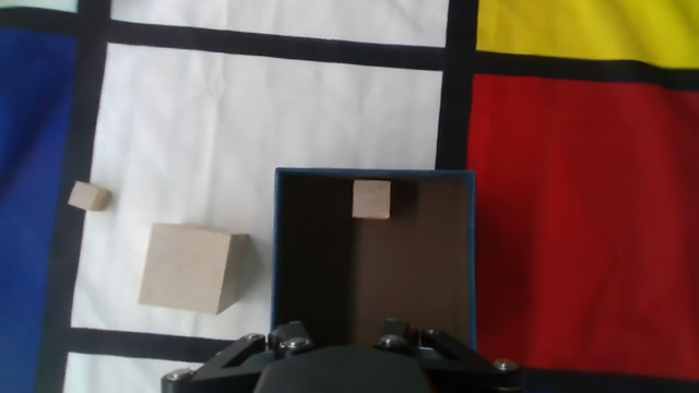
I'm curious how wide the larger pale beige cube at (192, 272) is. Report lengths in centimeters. 7.1 centimetres
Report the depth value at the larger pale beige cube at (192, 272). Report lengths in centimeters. 36.0 centimetres
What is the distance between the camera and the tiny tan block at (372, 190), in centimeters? 39.3 centimetres
